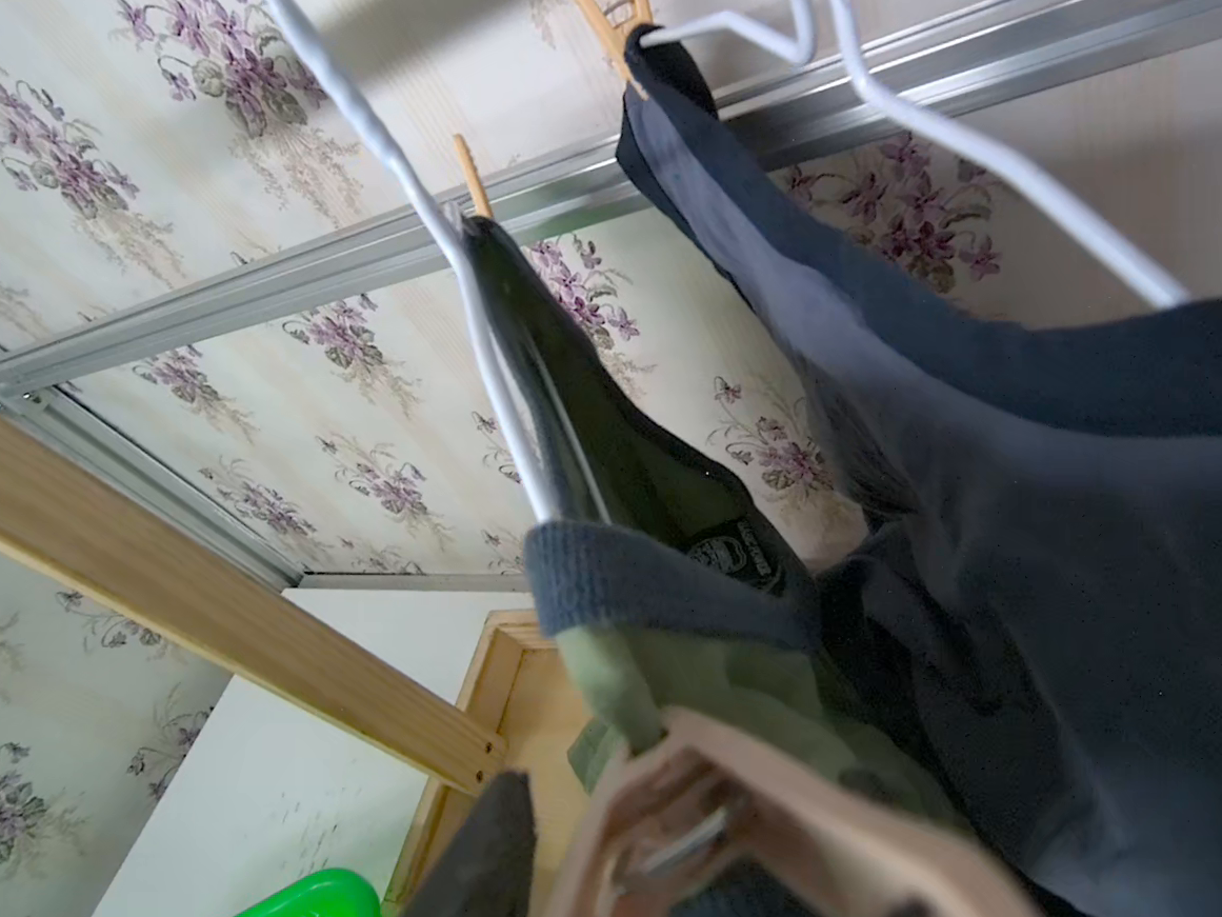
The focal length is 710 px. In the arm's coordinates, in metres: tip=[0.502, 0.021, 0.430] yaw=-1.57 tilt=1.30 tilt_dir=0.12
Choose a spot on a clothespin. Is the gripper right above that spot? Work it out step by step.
Clothespin: at (641, 2)
Going straight down, the gripper lands at: (677, 813)
Gap right in the picture ≈ -0.005 m
Gap up in the picture ≈ 0.267 m
Picture right, in the arm's axes = (cos(yaw), sin(yaw)) = (cos(-1.57), sin(-1.57)) = (0.001, -1.000)
Picture up, in the arm's axes = (-sin(yaw), cos(yaw)) = (1.000, 0.001)
Move = gap right * picture right + gap up * picture up = -0.005 * (0.001, -1.000) + 0.267 * (1.000, 0.001) = (0.267, 0.005) m
Target = tip + move = (0.502, 0.021) + (0.267, 0.005) = (0.769, 0.026) m
Length of the move = sqrt(0.267^2 + 0.005^2) = 0.267 m
Lined up (within 0.02 m)? 0.267 >= 0.02, so no
